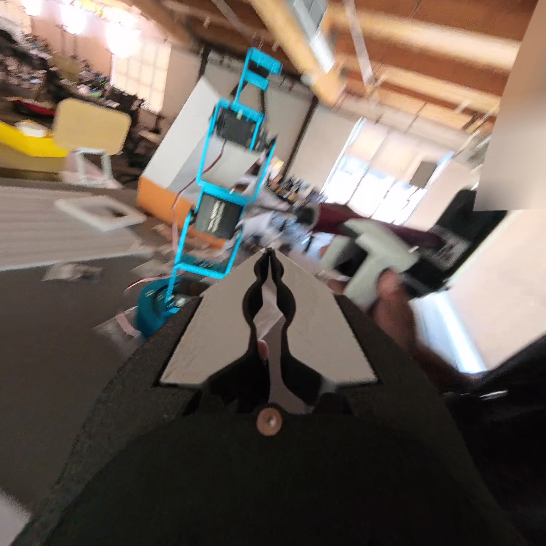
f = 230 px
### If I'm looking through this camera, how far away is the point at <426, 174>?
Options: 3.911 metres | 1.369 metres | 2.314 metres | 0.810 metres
2.314 metres

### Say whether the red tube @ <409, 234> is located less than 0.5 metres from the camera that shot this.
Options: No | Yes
Yes

